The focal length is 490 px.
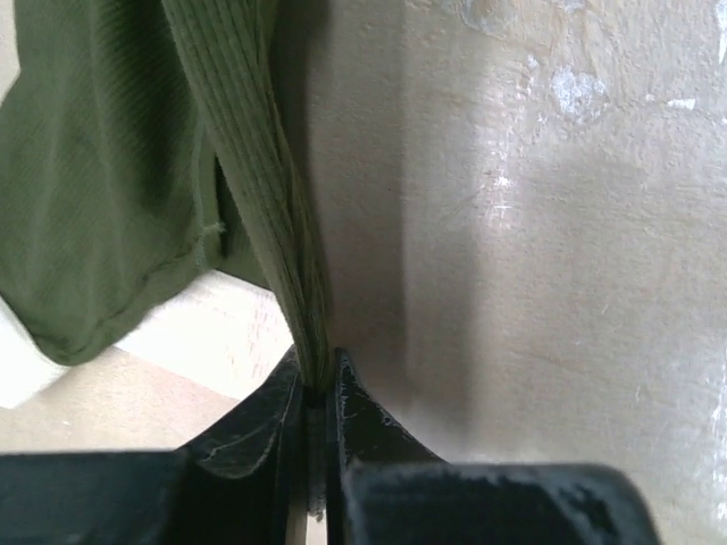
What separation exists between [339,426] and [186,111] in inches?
4.50

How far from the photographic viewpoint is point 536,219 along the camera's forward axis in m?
0.129

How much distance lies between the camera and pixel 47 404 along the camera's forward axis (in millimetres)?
213

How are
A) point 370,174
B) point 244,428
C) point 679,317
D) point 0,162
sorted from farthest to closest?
1. point 0,162
2. point 370,174
3. point 679,317
4. point 244,428

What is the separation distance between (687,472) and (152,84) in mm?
185

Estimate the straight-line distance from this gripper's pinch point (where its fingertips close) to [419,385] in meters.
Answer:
0.031

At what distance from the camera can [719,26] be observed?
11.0 centimetres

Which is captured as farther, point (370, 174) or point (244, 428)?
point (370, 174)

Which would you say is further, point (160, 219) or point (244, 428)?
point (160, 219)

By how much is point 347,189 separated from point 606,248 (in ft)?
0.234

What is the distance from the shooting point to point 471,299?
138 millimetres

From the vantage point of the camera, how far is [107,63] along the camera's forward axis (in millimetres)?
146

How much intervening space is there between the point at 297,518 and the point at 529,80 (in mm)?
113

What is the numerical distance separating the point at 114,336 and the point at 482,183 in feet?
0.464

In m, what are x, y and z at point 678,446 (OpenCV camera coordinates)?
(0.080, 0.044, 0.126)

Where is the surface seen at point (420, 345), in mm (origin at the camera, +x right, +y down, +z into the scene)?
(17, 22, 146)

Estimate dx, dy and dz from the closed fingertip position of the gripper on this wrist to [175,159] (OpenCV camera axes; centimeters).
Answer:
(-4.8, -6.1, 0.6)

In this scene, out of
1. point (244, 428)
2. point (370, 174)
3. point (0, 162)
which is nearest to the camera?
point (244, 428)

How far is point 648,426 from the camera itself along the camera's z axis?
0.127m

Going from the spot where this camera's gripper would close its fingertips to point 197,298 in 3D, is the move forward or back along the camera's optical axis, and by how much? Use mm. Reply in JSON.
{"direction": "forward", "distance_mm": 20}

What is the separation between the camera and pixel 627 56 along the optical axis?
11.7 cm

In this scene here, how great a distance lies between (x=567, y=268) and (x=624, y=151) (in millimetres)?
31

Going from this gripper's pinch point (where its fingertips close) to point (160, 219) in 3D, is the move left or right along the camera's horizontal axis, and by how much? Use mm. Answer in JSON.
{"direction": "left", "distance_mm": 53}

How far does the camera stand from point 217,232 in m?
0.153

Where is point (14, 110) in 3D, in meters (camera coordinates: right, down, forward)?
(-0.130, -0.060, 0.176)

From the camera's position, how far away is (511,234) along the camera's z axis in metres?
0.132

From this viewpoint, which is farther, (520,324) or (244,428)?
(520,324)
